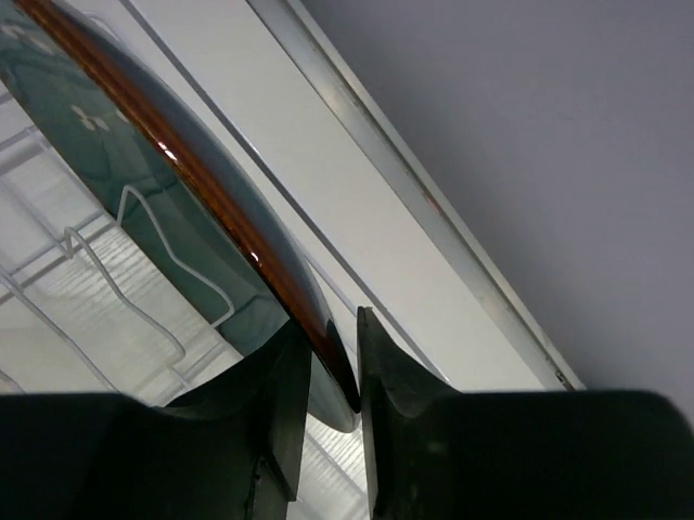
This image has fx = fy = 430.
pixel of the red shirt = no red shirt in this image
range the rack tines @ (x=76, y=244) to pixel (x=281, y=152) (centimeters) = 15.4
